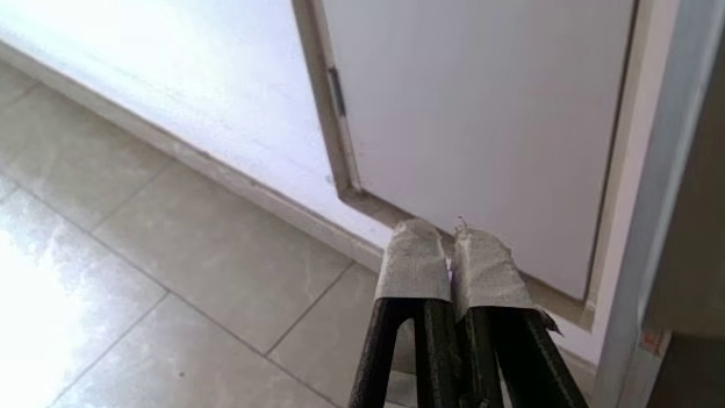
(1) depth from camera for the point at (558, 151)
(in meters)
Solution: Looks like 1.089 meters.
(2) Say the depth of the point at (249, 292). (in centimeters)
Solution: The depth is 164.5 centimeters.
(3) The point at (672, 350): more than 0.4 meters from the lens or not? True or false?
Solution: True.
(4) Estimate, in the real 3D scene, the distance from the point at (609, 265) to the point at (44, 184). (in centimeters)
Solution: I'd say 144.7 centimeters.
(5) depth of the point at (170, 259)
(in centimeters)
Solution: Roughly 173.7 centimeters.
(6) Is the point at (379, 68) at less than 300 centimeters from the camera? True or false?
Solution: True.
